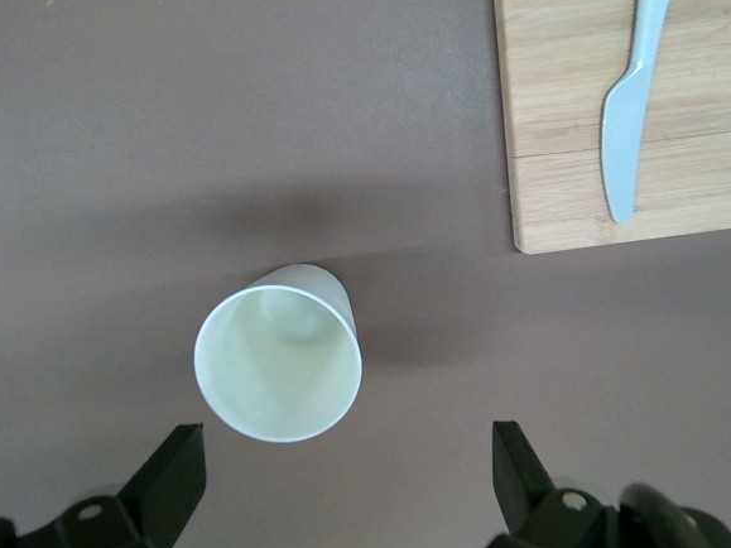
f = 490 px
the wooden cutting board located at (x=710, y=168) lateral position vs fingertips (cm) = right by 19.5
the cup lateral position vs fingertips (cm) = left by 4.8
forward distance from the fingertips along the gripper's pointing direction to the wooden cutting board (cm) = 11.4
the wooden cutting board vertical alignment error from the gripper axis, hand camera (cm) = up by 9.3
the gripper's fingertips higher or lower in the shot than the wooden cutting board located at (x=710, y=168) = lower
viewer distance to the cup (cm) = 28.5
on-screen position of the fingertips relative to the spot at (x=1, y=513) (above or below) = above
